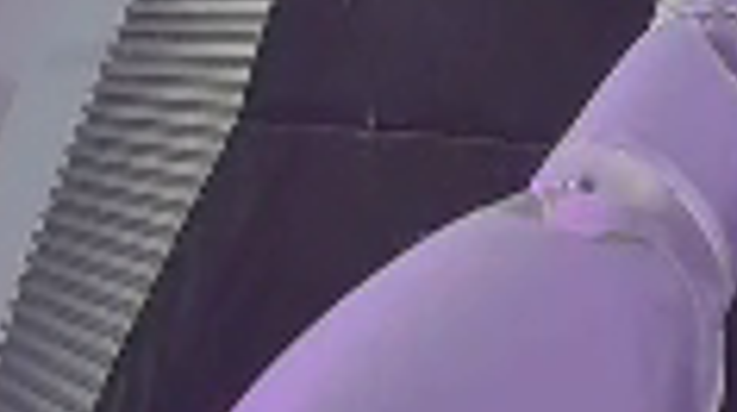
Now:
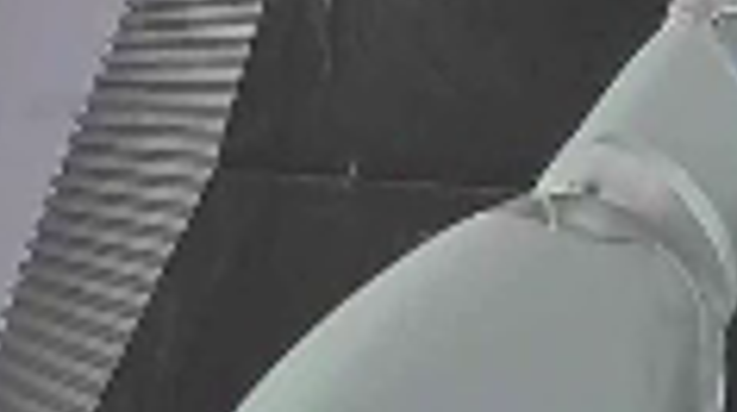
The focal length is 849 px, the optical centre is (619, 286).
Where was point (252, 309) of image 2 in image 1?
[275, 255]
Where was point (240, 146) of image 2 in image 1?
[263, 97]
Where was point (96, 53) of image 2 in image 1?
[120, 3]
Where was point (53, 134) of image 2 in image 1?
[75, 83]
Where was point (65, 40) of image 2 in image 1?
out of view
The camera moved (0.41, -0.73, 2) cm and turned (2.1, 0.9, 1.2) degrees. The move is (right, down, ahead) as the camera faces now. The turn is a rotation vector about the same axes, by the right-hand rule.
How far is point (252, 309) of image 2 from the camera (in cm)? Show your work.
In image 1: (275, 255)
Lens distortion: too large to triangulate
Depth by eye ≈ 103.1 cm
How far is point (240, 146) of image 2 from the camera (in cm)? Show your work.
In image 1: (263, 97)
Lens distortion: too large to triangulate
Depth by eye ≈ 114.7 cm
